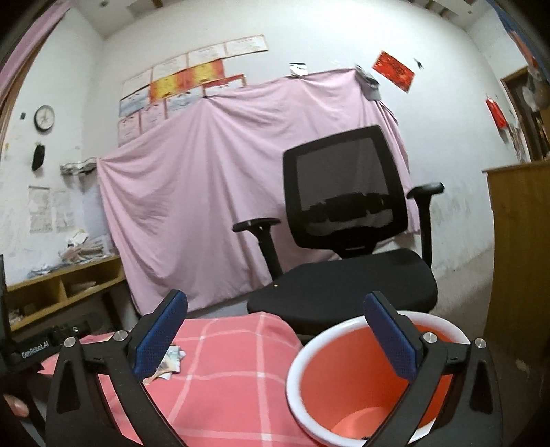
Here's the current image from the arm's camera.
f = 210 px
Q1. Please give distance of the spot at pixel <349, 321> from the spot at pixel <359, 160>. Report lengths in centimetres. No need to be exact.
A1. 60

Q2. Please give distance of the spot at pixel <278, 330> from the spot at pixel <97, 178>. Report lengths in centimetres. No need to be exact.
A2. 153

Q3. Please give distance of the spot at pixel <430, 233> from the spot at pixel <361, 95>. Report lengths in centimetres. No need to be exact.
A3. 106

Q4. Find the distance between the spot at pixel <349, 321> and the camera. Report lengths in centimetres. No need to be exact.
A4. 35

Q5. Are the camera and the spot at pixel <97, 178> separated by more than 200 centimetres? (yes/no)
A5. No

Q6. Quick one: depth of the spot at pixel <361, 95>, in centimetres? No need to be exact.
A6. 107

